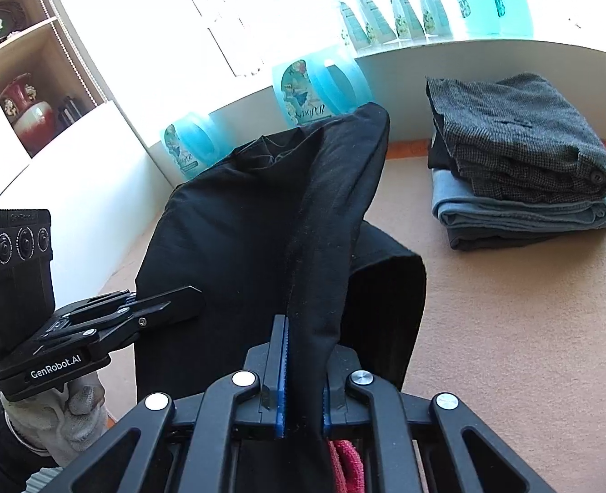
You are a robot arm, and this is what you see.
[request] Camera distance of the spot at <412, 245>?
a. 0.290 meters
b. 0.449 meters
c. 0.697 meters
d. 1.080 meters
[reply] a. 0.290 meters
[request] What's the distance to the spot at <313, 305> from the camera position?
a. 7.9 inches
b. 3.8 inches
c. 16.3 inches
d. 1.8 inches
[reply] b. 3.8 inches
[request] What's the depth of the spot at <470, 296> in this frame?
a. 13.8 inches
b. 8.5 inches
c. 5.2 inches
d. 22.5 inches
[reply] b. 8.5 inches
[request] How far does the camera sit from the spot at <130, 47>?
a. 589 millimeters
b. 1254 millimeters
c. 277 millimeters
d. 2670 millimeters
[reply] a. 589 millimeters
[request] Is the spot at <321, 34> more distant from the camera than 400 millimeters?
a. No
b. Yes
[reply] b. Yes
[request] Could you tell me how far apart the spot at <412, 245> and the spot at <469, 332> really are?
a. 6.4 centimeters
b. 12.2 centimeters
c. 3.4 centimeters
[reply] b. 12.2 centimeters
